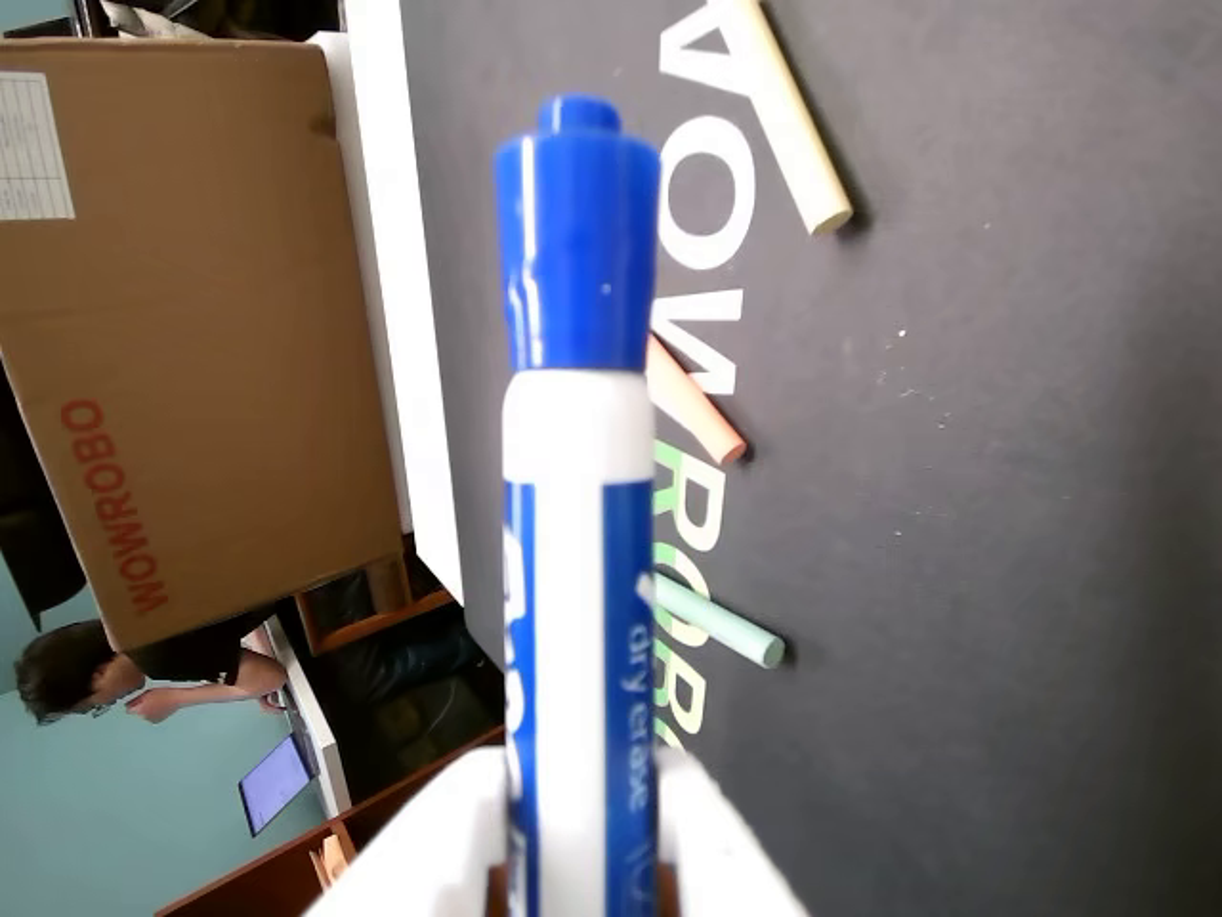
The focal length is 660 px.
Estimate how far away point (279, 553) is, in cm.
54.4
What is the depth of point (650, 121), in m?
0.19
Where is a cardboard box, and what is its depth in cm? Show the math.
Position in the image: (191, 344)
Edge pixels: (136, 40), (230, 615)
Size in pixels = sqrt((230 - 136)^2 + (615 - 40)^2) = 583 px
Physical size: about 40.3 cm
Depth = focal length * physical size / size in pixels = 660 * 40.3 / 583 = 45.6 cm
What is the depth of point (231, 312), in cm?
46.5
